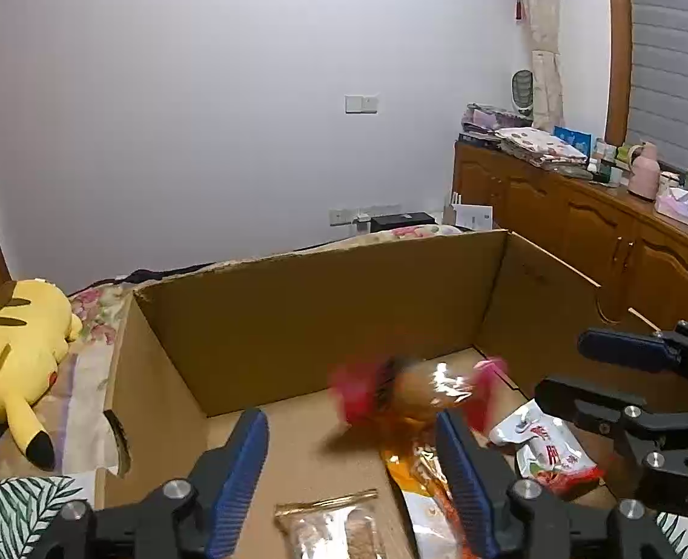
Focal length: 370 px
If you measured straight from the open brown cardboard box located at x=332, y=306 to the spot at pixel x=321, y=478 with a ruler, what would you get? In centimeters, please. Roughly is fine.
I'd say 12cm.
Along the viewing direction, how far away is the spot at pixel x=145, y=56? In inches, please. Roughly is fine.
The spot at pixel x=145, y=56 sits about 50in away.
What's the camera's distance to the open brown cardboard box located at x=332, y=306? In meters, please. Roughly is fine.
It's roughly 0.27m from the lens.
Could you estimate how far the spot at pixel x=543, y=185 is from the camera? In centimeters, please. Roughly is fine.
Somewhere near 146cm.
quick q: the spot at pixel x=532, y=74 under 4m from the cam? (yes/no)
yes
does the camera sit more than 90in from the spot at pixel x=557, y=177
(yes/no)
no
